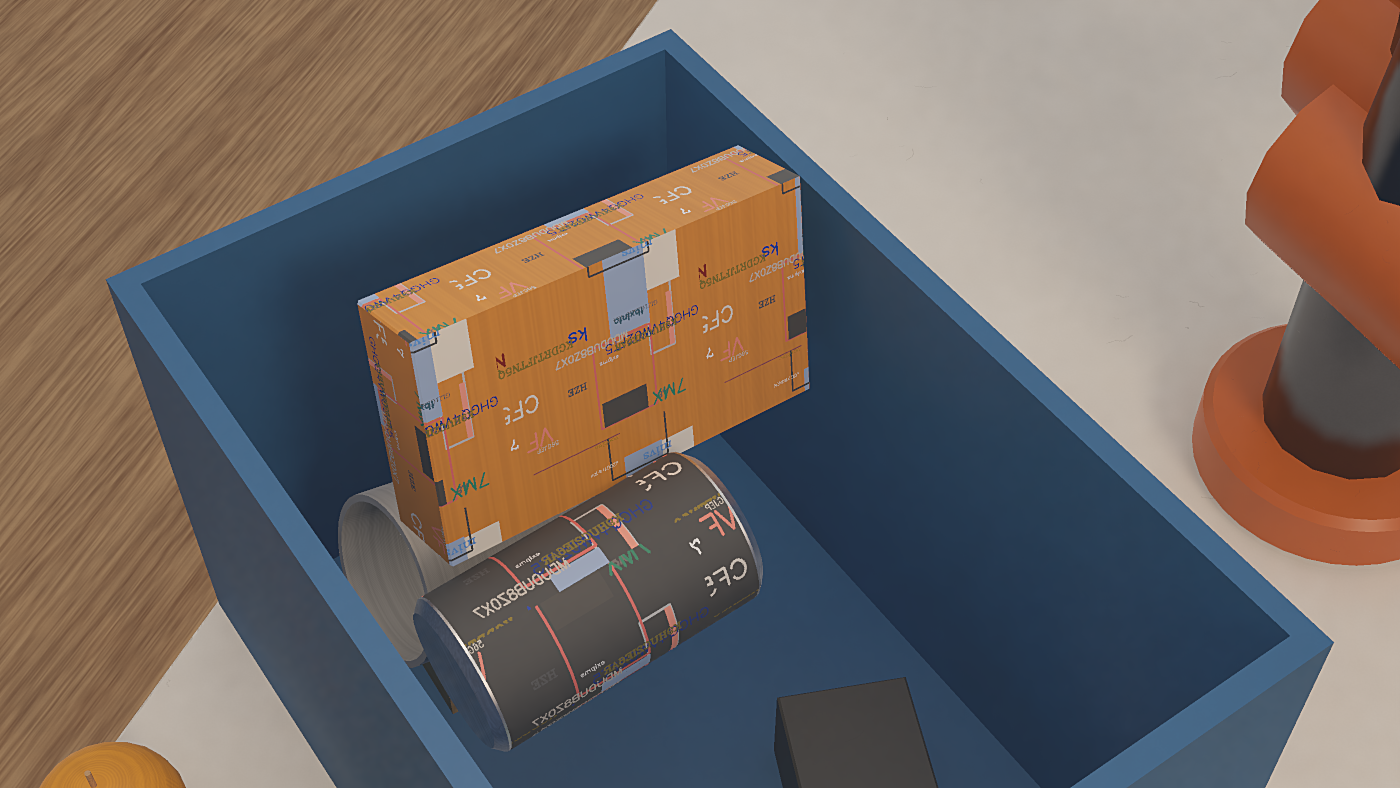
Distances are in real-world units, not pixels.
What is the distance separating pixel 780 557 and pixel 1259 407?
245mm

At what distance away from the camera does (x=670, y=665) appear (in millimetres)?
855

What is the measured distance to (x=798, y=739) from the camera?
778 millimetres

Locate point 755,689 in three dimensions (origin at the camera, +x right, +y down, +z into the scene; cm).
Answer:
(2.5, 13.3, 84.7)

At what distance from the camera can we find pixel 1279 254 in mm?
830

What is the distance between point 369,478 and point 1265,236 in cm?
42.0

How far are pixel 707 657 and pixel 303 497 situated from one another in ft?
0.648

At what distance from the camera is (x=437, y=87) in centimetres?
217.1

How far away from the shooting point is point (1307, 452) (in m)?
0.884

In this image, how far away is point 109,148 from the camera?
82.83 inches

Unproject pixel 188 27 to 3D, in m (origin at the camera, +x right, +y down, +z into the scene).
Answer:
(-0.611, -0.438, 2.241)

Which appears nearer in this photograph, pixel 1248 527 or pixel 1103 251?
pixel 1248 527

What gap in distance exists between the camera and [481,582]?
0.690 m

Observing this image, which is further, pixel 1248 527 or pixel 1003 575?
pixel 1248 527

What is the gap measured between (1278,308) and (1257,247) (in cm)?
4.6

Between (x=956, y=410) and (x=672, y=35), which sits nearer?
(x=956, y=410)

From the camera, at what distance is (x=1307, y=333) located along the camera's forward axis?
0.848m

